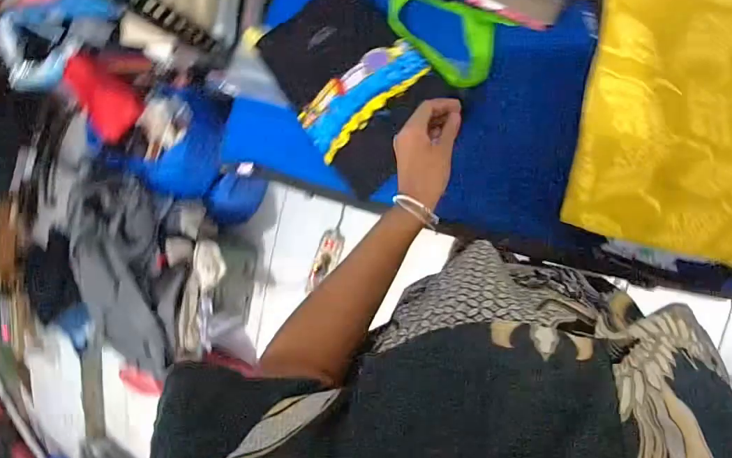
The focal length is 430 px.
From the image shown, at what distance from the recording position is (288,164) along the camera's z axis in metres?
0.654

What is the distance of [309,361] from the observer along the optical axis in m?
0.376

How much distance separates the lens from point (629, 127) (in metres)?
0.320

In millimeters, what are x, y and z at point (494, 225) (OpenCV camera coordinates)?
(171, -4, 559)

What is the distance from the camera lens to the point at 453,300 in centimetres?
30.7

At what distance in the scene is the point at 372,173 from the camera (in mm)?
599

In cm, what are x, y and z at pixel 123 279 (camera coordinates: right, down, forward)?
(-71.1, 16.7, 110.2)

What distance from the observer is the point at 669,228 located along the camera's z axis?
0.315 metres

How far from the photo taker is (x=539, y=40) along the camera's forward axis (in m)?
0.485

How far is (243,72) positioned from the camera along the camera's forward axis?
0.664 meters

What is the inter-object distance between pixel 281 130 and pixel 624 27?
1.652ft

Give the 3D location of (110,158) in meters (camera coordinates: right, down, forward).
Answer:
(-0.911, -0.205, 1.301)

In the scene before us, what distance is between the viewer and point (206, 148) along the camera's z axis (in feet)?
4.034
